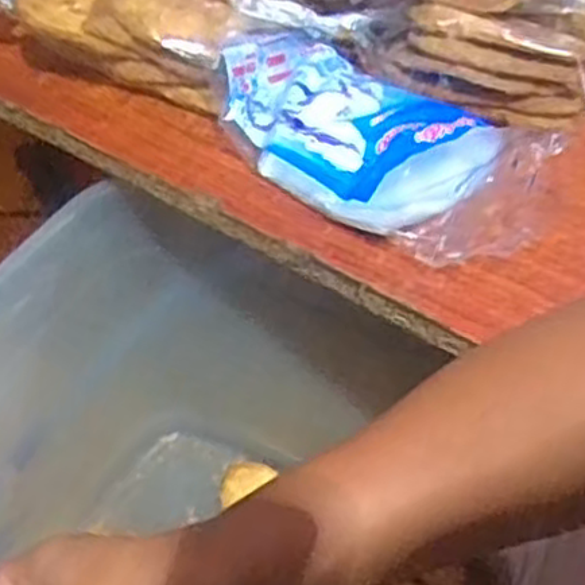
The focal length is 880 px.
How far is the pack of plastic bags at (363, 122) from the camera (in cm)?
47.5
